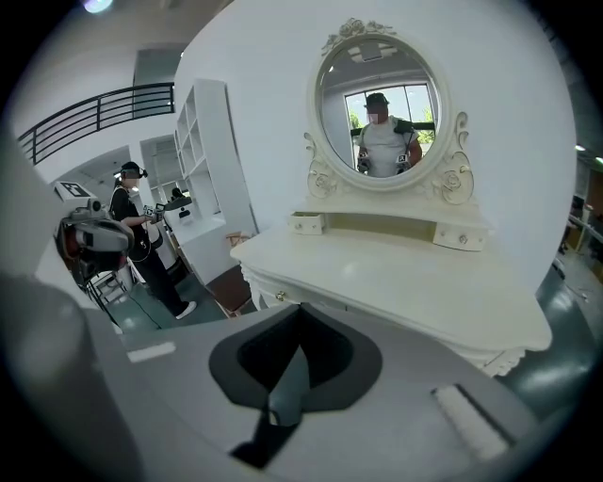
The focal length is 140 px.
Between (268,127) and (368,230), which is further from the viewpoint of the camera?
(268,127)

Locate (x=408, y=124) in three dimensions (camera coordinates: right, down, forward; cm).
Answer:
(39.3, -42.1, 36.6)

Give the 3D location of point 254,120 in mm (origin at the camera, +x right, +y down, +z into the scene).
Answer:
(-310, -781, 751)

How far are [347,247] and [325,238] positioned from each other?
0.099 meters

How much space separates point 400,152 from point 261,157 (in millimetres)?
815

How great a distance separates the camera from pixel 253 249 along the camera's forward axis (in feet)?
1.807

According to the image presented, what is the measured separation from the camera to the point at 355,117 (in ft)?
1.526

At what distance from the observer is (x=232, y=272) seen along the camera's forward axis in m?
1.055

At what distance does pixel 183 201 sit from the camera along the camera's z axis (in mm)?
1674

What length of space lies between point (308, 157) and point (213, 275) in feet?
3.520

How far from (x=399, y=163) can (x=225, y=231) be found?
3.857ft

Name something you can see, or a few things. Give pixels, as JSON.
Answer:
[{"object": "oval mirror", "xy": [379, 107]}]

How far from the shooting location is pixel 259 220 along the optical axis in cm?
120.9

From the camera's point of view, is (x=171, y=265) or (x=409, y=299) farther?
(x=171, y=265)

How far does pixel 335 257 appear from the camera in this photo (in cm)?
40.9

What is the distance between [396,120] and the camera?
15.24 inches

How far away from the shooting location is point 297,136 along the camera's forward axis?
0.642 m

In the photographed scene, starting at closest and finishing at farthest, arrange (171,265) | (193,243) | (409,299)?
(409,299)
(193,243)
(171,265)
